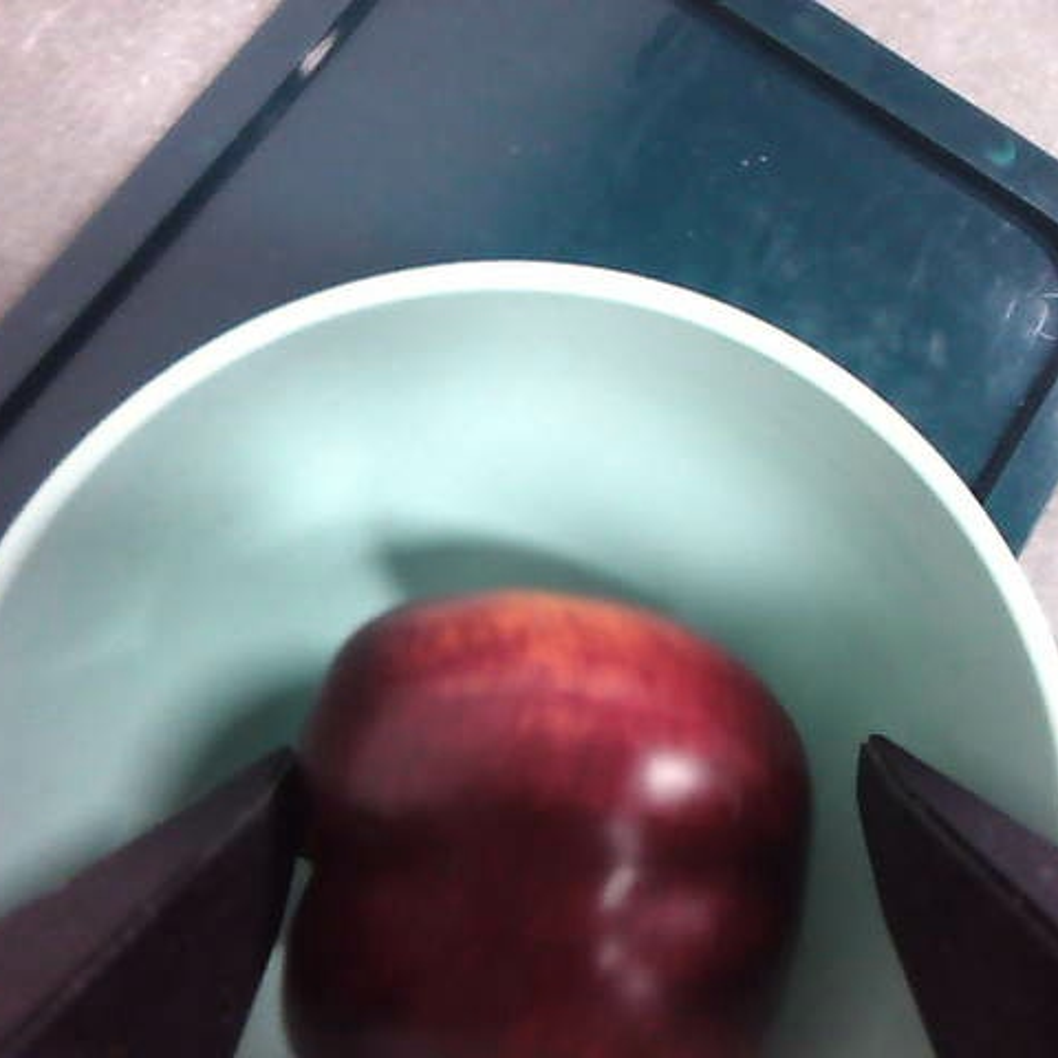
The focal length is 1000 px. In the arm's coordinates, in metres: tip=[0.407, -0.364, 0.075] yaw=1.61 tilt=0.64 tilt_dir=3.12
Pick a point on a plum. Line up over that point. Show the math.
Plum: at (547, 838)
Going straight down, the gripper lands at: (592, 770)
Error right in the picture ≈ -0.005 m
Error up in the picture ≈ -0.008 m
Picture right, in the arm's axes = (cos(yaw), sin(yaw)) = (cos(1.61), sin(1.61)) = (-0.039, 0.999)
Picture up, in the arm's axes = (-sin(yaw), cos(yaw)) = (-0.999, -0.039)
Move = error right × picture right + error up × picture up = -0.005 × (-0.039, 0.999) + (-0.008) × (-0.999, -0.039) = (0.008, -0.005) m
New position = tip + move = (0.407, -0.364) + (0.008, -0.005) = (0.415, -0.369) m
Length of the move = √(0.008² + (-0.005)²) = 0.009 m
Lined up already (within 0.02 m)? 0.009 < 0.02, so yes
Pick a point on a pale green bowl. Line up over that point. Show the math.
Pale green bowl: at (525, 397)
Going straight down, the gripper lands at: (592, 770)
Error right in the picture ≈ -0.008 m
Error up in the picture ≈ 0.048 m
Picture right, in the arm's axes = (cos(yaw), sin(yaw)) = (cos(1.61), sin(1.61)) = (-0.039, 0.999)
Picture up, in the arm's axes = (-sin(yaw), cos(yaw)) = (-0.999, -0.039)
Move = error right × picture right + error up × picture up = -0.008 × (-0.039, 0.999) + 0.048 × (-0.999, -0.039) = (-0.048, -0.010) m
New position = tip + move = (0.407, -0.364) + (-0.048, -0.010) = (0.359, -0.374) m
Length of the move = √((-0.048)² + (-0.010)²) = 0.049 m
Lined up already (within 0.02 m)? 0.049 ≥ 0.02, so no
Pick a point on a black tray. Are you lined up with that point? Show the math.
Black tray: at (746, 155)
Going straight down, the gripper lands at: (592, 770)
Error right in the picture ≈ 0.031 m
Error up in the picture ≈ 0.111 m
Picture right, in the arm's axes = (cos(yaw), sin(yaw)) = (cos(1.61), sin(1.61)) = (-0.039, 0.999)
Picture up, in the arm's axes = (-sin(yaw), cos(yaw)) = (-0.999, -0.039)
Move = error right × picture right + error up × picture up = 0.031 × (-0.039, 0.999) + 0.111 × (-0.999, -0.039) = (-0.112, 0.027) m
New position = tip + move = (0.407, -0.364) + (-0.112, 0.027) = (0.295, -0.337) m
Length of the move = √((-0.112)² + 0.027²) = 0.115 m
Lined up (within 0.02 m)? 0.115 ≥ 0.02, so no
